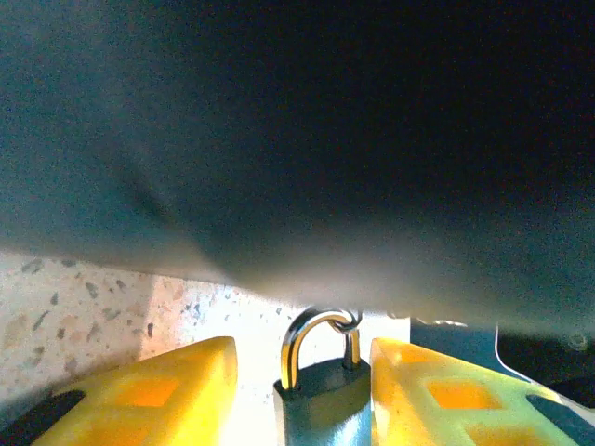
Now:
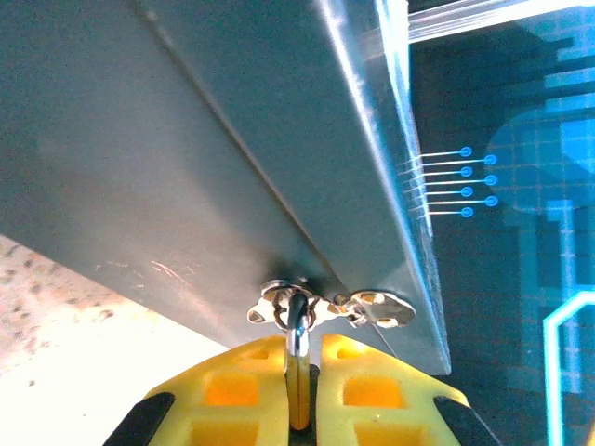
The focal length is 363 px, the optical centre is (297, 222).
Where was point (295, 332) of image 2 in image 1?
moved
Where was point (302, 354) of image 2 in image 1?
moved
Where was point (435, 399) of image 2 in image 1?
on the gripper
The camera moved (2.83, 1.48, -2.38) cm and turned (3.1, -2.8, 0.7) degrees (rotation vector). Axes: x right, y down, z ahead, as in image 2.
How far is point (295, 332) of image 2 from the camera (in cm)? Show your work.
Same point in image 1: it moved, so can't triangulate
Estimated depth ≈ 7.4 cm
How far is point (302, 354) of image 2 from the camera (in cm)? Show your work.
Same point in image 1: it moved, so can't triangulate
Estimated depth ≈ 7.1 cm
